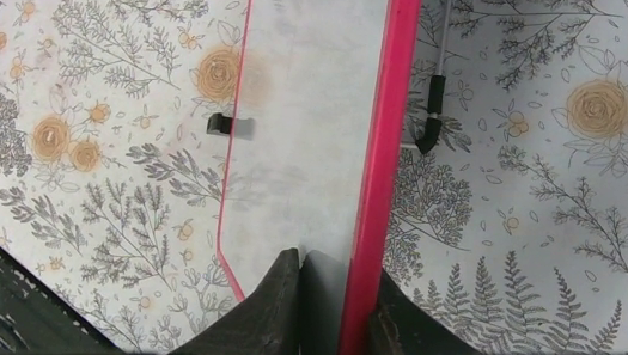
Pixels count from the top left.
Between the spot at (90, 115) and the spot at (418, 145), the one closer to the camera is the spot at (418, 145).
Between the spot at (408, 225) and the spot at (81, 244), the one closer to the camera is the spot at (408, 225).
Between the spot at (284, 44) and the spot at (425, 306), the one closer to the camera is the spot at (284, 44).
From the viewpoint of this photo, the spot at (348, 243) is 109 mm away.
The spot at (284, 44) lies at a distance from the spot at (90, 115) of about 321 mm.
